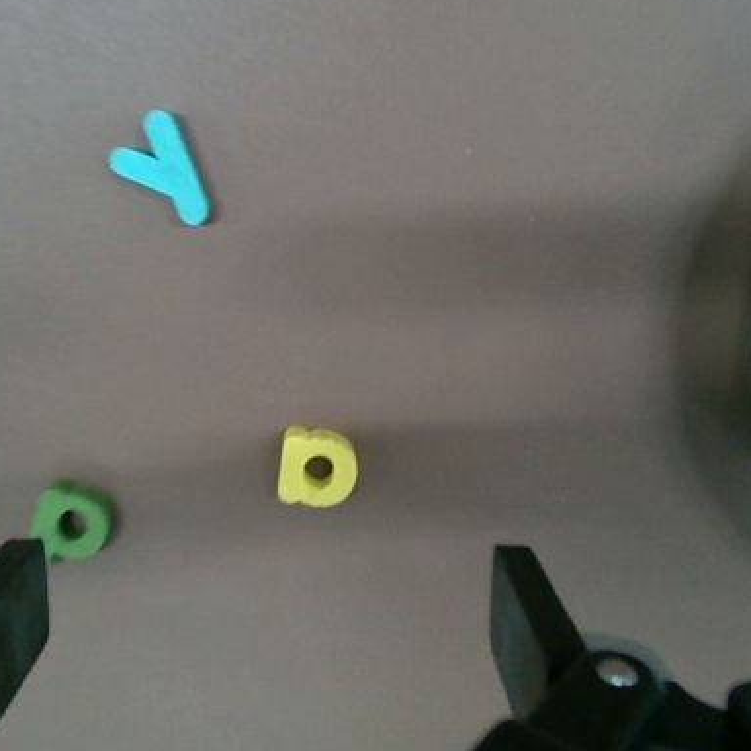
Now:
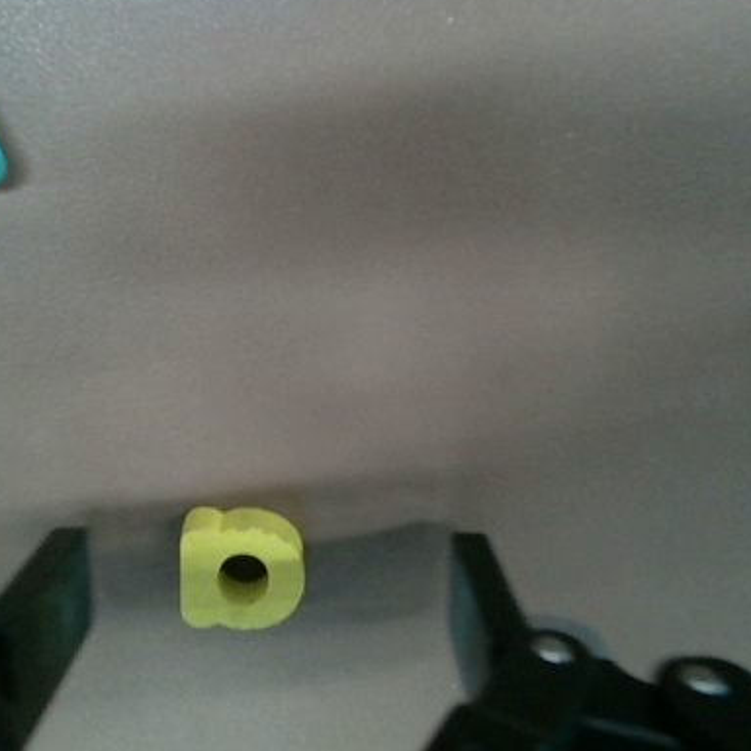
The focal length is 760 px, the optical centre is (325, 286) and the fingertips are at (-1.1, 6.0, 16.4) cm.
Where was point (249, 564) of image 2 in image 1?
[323, 462]
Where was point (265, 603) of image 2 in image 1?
[331, 488]
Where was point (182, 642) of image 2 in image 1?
[273, 515]
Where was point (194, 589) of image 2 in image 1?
[287, 476]
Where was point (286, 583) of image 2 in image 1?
[345, 476]
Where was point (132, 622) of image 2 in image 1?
[242, 501]
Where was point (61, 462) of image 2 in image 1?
[215, 391]
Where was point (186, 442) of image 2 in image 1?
[292, 384]
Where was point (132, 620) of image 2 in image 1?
[242, 499]
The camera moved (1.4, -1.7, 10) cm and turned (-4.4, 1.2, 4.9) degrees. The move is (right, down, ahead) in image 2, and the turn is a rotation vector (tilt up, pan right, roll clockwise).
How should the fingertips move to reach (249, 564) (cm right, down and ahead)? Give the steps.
Same point in image 1: (323, 462)
Lens distortion: small
Corrected for the turn = (323, 462) rotated by (4.4, -1.2, -4.9) degrees = (320, 402)
Shift in y = 402 - 564 = -162 px
Pixels from centre = 402 - 286 = 116 px
Depth = (focal length × move down - pixels from centre × move ahead) / shift = (760 × (-1.7) - 116 × 10) / (-162) = (-1292 - 1160) / (-162) = -2452 / (-162) = 15.1 cm
Right of the camera = (x - centre x) × depth / focal length = (249 - 325) × 15.1 / 760 = -1.5 cm
Down from the camera = (y - centre y) × depth / focal length = (564 - 286) × 15.1 / 760 = 5.5 cm
From the fingertips = (right, down, depth) - fingertips = (-1.5, 5.5, 15.1) - (-1.1, 6.0, 16.4) = (-0.4, -0.5, -1.3) cm
Between the fingers? yes
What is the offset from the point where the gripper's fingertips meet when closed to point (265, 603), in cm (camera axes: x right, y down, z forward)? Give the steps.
Same point in image 1: (331, 488)
Lens distortion: small
Corrected for the turn = (331, 488) rotated by (4.4, -1.2, -4.9) degrees = (330, 426)
Shift in y = 426 - 603 = -177 px
Pixels from centre = 426 - 286 = 140 px
Depth = (focal length × move down - pixels from centre × move ahead) / shift = (760 × (-1.7) - 140 × 10) / (-177) = (-1292 - 1400) / (-177) = -2692 / (-177) = 15.2 cm
Right of the camera = (x - centre x) × depth / focal length = (265 - 325) × 15.2 / 760 = -1.2 cm
Down from the camera = (y - centre y) × depth / focal length = (603 - 286) × 15.2 / 760 = 6.3 cm
From the fingertips = (right, down, depth) - fingertips = (-1.2, 6.3, 15.2) - (-1.1, 6.0, 16.4) = (-0.1, 0.3, -1.2) cm
Between the fingers? yes
